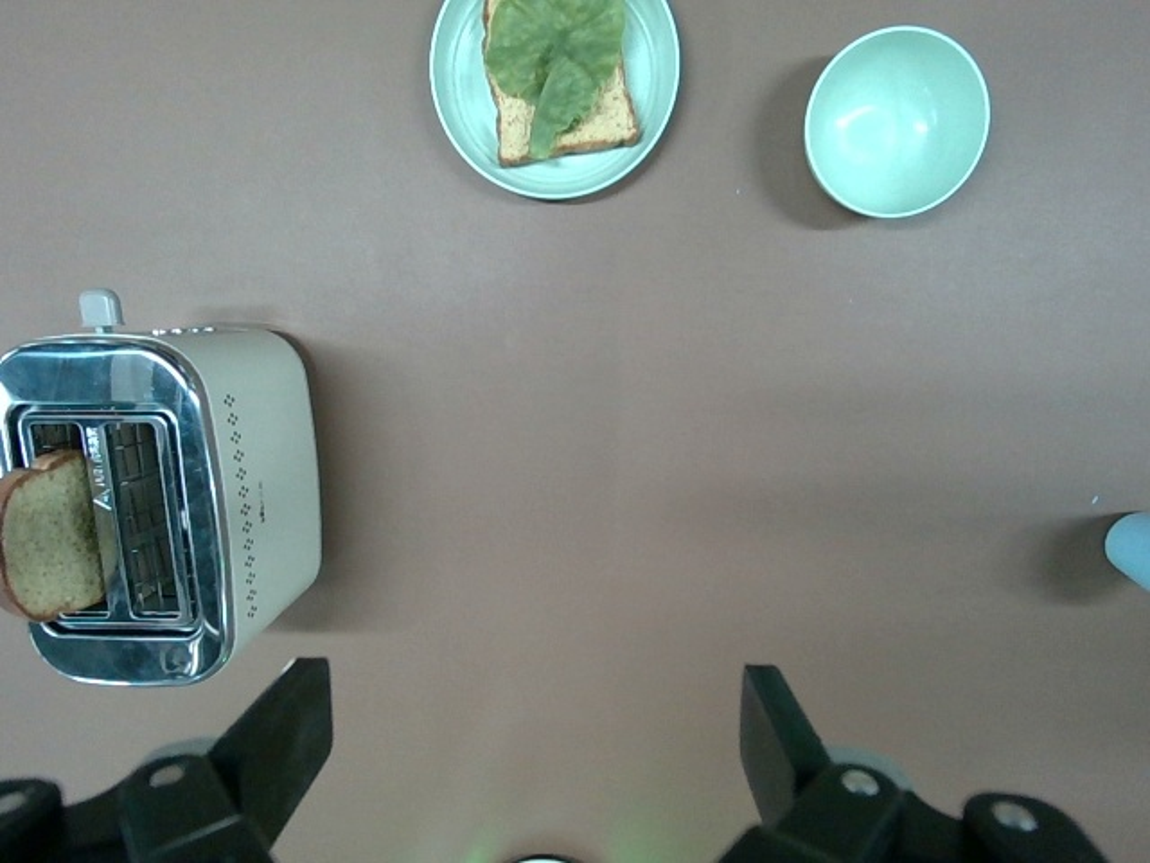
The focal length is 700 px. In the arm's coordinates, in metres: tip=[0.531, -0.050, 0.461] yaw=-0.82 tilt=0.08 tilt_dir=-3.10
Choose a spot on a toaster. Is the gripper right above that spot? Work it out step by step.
Toaster: pixel (185, 418)
Spot straight below the gripper: (596, 431)
Gap right in the picture: about -0.269 m
Gap up in the picture: about 0.037 m
Picture right, in the arm's axes = (cos(yaw), sin(yaw)) = (cos(-0.82), sin(-0.82)) = (0.682, -0.731)
Picture up, in the arm's axes = (-sin(yaw), cos(yaw)) = (0.731, 0.682)
Move = gap right * picture right + gap up * picture up = -0.269 * (0.682, -0.731) + 0.037 * (0.731, 0.682) = (-0.156, 0.222) m
New position = tip + move = (0.531, -0.050) + (-0.156, 0.222) = (0.375, 0.172) m
Length of the move = sqrt((-0.156)^2 + 0.222^2) = 0.271 m
Lined up (within 0.02 m)? 0.271 >= 0.02, so no
